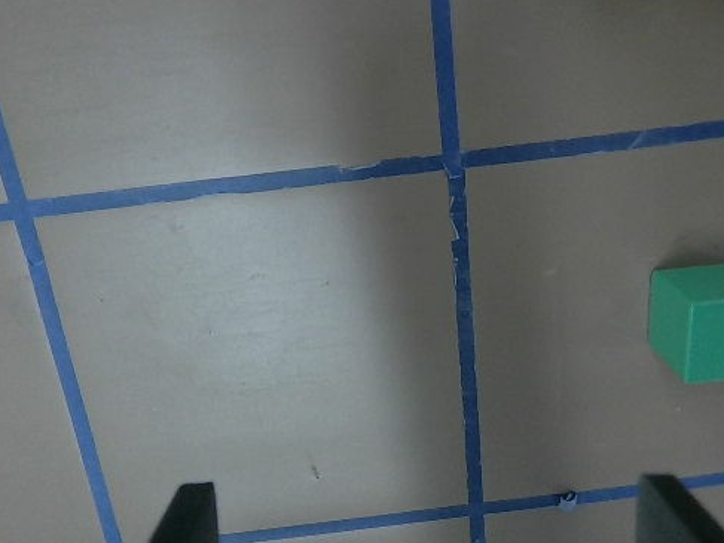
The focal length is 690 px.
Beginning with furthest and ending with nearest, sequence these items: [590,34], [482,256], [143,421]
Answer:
[143,421]
[482,256]
[590,34]

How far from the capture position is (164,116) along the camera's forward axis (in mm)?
363

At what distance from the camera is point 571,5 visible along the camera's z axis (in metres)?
0.35

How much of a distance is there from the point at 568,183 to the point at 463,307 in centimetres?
9.4

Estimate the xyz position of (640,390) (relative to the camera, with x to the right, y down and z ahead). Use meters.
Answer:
(0.176, 0.075, 0.438)

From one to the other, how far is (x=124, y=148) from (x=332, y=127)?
11.2cm

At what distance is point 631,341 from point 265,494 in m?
0.25

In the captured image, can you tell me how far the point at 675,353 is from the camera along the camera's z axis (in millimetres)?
385

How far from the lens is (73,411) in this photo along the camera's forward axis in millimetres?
426

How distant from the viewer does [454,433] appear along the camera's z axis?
444 mm

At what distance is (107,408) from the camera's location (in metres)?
0.43

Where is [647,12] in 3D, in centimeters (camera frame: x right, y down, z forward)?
(14.9, -13.5, 35.4)

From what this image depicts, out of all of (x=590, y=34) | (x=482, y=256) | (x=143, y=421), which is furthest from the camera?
(x=143, y=421)

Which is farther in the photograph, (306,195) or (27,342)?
(27,342)

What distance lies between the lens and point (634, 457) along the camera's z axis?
45.6cm

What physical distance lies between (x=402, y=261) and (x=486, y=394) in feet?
0.35

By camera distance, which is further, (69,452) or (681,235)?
(69,452)

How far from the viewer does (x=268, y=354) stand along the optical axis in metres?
0.42

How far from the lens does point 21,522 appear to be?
454 millimetres

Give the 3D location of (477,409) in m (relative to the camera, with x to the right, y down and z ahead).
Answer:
(0.073, 0.087, 0.438)

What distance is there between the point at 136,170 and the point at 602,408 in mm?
318

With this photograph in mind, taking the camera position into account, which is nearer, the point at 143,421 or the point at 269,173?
the point at 269,173

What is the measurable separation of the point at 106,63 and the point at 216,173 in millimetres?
78
